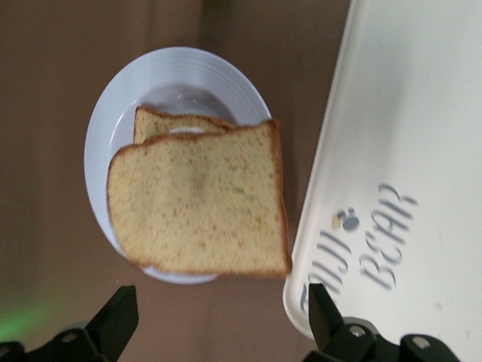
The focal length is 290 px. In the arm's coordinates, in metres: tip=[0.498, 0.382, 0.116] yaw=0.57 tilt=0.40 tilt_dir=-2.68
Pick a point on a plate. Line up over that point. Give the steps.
Plate: pixel (178, 79)
Spot straight below the gripper: (258, 255)
Error right in the image ≈ -0.086 m
Error up in the image ≈ 0.147 m
Image right, in the arm's axes = (cos(yaw), sin(yaw)) = (cos(0.57), sin(0.57)) = (0.842, 0.540)
Image up, in the arm's axes = (-sin(yaw), cos(yaw)) = (-0.540, 0.842)
Move = error right * image right + error up * image up = -0.086 * (0.842, 0.540) + 0.147 * (-0.540, 0.842) = (-0.152, 0.077) m
Goal = tip + move = (0.498, 0.382) + (-0.152, 0.077) = (0.346, 0.459) m
Distance to move = sqrt((-0.152)^2 + 0.077^2) = 0.170 m
Already lined up (within 0.02 m)? 0.170 >= 0.02, so no
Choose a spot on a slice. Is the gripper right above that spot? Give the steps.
Slice: pixel (196, 205)
Spot straight below the gripper: (258, 255)
Error right in the image ≈ -0.050 m
Error up in the image ≈ 0.037 m
Image right, in the arm's axes = (cos(yaw), sin(yaw)) = (cos(0.57), sin(0.57)) = (0.842, 0.540)
Image up, in the arm's axes = (-sin(yaw), cos(yaw)) = (-0.540, 0.842)
Move = error right * image right + error up * image up = -0.050 * (0.842, 0.540) + 0.037 * (-0.540, 0.842) = (-0.062, 0.004) m
Goal = tip + move = (0.498, 0.382) + (-0.062, 0.004) = (0.436, 0.386) m
Distance to move = sqrt((-0.062)^2 + 0.004^2) = 0.062 m
Lined up (within 0.02 m)? 0.062 >= 0.02, so no
